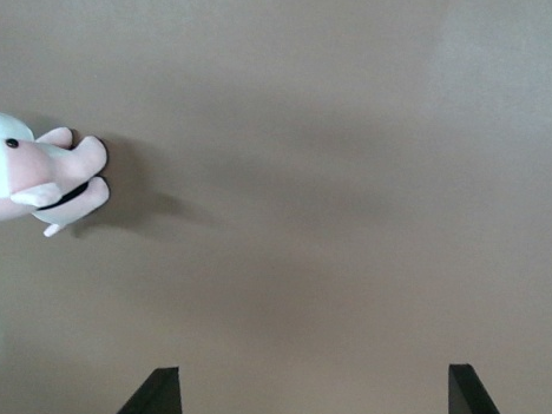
Q1. How far does the arm still need to advance before the fingertips are even with the ear @ (x=39, y=196), in cm? Round it.
A1. 30cm.

Q2. right shift needed to reach the ear @ (x=39, y=196)? (Y/N)
A2. N.

Q3. Tell me the up/down offset of the ear @ (x=39, y=196) relative to the end effector's line of sight in the wrist image. Measure in cm. Round it.
A3. 4cm up.

